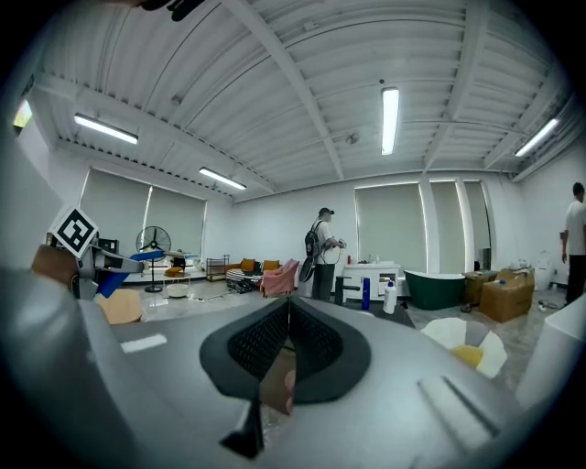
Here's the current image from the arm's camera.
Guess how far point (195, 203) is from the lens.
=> 341 centimeters
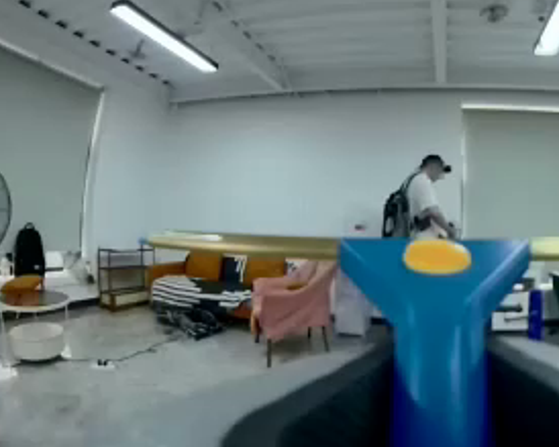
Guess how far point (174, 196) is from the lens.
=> 418 centimeters
